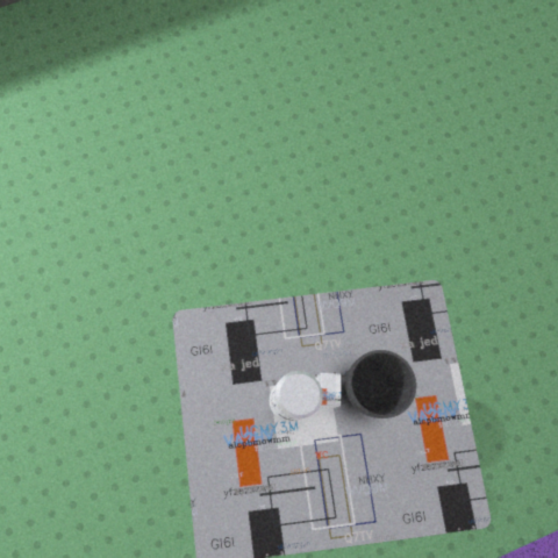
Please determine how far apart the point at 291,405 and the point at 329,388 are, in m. around 0.09 m
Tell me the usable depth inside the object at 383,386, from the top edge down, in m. around 0.07 m
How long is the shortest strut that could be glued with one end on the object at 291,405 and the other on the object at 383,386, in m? around 0.04 m
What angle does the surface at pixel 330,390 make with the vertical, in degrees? around 90 degrees
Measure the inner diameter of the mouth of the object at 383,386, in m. around 0.08 m
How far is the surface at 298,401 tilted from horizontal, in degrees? around 0 degrees
